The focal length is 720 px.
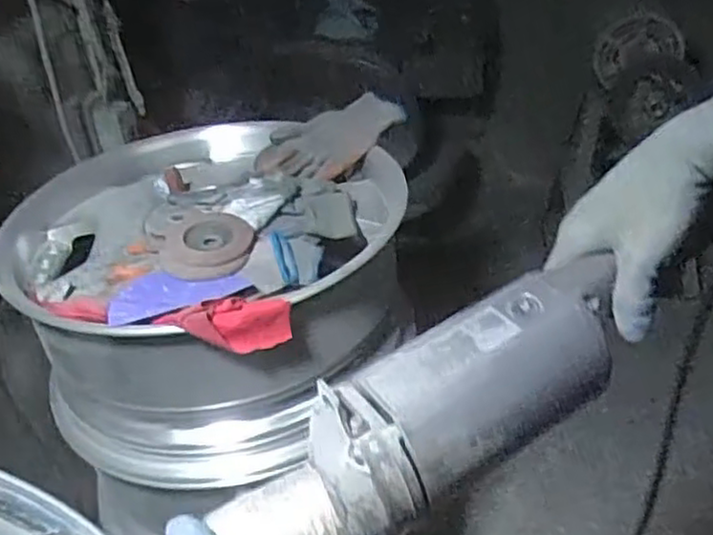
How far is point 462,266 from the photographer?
2111mm

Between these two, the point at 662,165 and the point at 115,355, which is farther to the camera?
the point at 115,355

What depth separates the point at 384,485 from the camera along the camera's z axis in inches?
16.55

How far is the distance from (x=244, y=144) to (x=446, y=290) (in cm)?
119.7

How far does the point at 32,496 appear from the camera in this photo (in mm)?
481

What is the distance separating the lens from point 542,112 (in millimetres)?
1944

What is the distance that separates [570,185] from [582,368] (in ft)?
5.688

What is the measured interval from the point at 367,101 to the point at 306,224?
247mm

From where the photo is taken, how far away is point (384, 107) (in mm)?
1008

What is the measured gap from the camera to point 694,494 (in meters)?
1.443

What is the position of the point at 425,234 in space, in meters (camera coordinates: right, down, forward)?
(0.187, -0.089, 1.954)

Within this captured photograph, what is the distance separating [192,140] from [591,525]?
1.020 metres

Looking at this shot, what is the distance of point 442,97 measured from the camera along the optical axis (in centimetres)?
186.7

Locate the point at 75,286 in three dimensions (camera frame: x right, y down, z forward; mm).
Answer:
(-316, 21, 812)

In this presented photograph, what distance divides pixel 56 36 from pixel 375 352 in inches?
27.64

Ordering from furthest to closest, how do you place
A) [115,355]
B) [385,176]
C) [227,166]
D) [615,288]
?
[227,166] > [385,176] > [115,355] > [615,288]

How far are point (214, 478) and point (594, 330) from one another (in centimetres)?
50.0

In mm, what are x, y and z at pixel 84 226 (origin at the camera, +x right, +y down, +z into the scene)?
(-354, -53, 941)

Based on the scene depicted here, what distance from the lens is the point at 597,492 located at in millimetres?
1422

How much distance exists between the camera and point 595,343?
0.480 meters

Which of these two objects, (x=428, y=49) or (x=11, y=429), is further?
(x=428, y=49)

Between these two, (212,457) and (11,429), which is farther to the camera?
(11,429)

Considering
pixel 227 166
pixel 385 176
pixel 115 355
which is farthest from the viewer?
pixel 227 166
